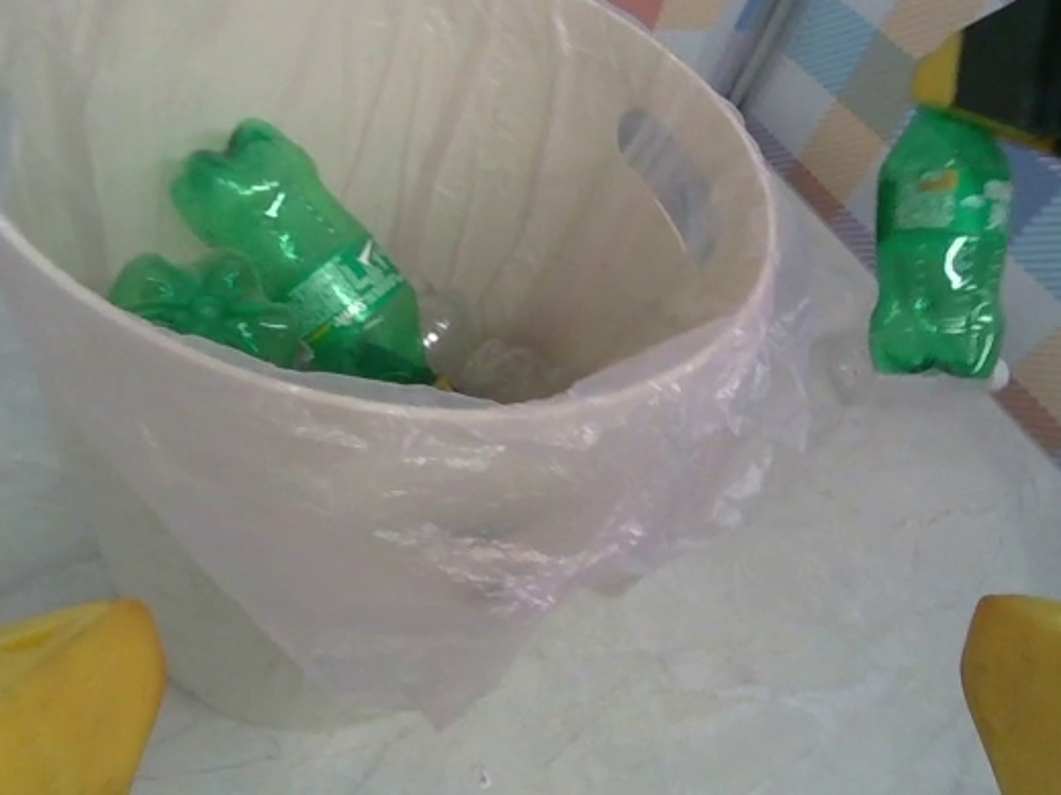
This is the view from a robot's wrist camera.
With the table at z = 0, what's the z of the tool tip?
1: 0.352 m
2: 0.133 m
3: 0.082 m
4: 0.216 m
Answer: 1
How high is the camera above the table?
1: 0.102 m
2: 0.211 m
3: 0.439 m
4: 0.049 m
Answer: 3
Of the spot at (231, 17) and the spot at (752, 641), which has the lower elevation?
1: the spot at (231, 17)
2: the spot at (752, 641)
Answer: 2
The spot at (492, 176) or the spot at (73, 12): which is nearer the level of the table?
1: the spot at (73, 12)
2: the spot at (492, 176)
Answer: 2
